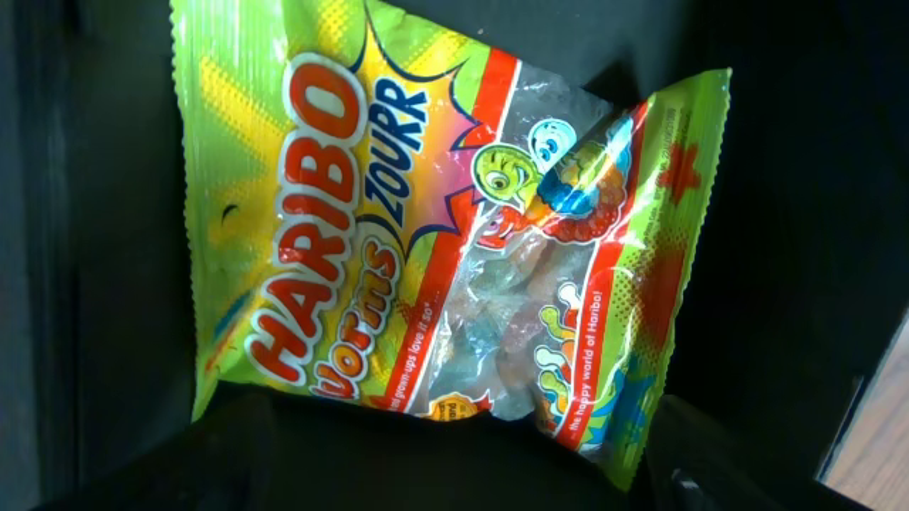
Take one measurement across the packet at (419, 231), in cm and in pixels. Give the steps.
True size ≈ 15.0 cm
Edges: (188, 193), (687, 275)
Apparent size = √((687 - 188)² + (275 - 193)²) = 506 px
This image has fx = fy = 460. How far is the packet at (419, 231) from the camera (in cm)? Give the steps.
Depth = focal length · true size / apparent size = 460 · 15.0 / 506 = 13.6 cm
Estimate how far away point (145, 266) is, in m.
0.107
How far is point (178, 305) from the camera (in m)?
0.125
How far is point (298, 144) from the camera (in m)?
0.133
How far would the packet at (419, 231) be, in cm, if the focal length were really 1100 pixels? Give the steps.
Depth = focal length · true size / apparent size = 1100 · 15.0 / 506 = 32.6 cm
